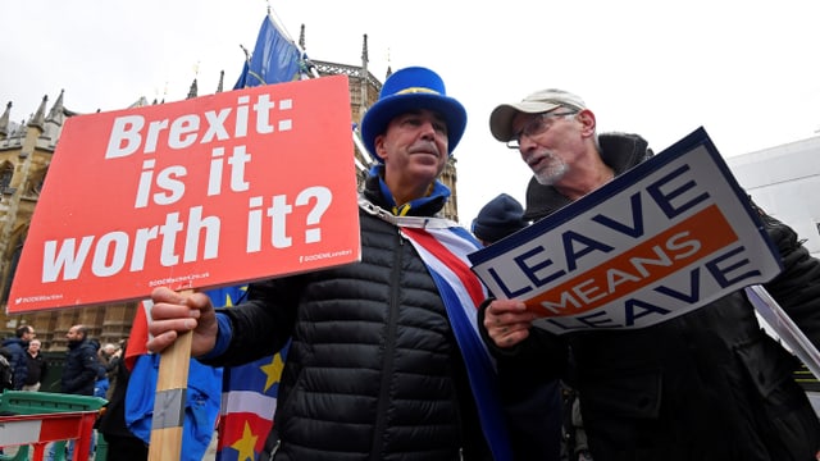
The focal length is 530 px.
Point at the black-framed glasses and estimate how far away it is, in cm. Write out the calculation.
Position in the image: (537, 126)
Edge pixels: (508, 144), (577, 110)
Size in pixels = √((577 - 508)² + (144 - 110)²) = 77 px
Real size ≈ 20.9 cm
Distance from the camera = focal length × real size / size in pixels = 530 × 20.9 / 77 = 143.9 cm
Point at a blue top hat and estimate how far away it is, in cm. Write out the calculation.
Position in the image: (409, 100)
Edge pixels: (364, 114), (460, 103)
Size in pixels = √((460 - 364)² + (114 - 103)²) = 97 px
Real size ≈ 28.7 cm
Distance from the camera = focal length × real size / size in pixels = 530 × 28.7 / 97 = 156.8 cm
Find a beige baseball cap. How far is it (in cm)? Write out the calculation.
Position in the image: (531, 108)
Edge pixels: (490, 124), (575, 95)
Size in pixels = √((575 - 490)² + (124 - 95)²) = 90 px
Real size ≈ 25.0 cm
Distance from the camera = focal length × real size / size in pixels = 530 × 25.0 / 90 = 147.2 cm
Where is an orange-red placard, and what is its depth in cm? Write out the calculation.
Position in the image: (195, 197)
Edge pixels: (23, 246), (351, 149)
Size in pixels = √((351 - 23)² + (246 - 149)²) = 342 px
Real size ≈ 72.8 cm
Distance from the camera = focal length × real size / size in pixels = 530 × 72.8 / 342 = 112.8 cm
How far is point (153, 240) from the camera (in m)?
1.076
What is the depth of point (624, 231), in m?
0.963
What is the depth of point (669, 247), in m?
0.962
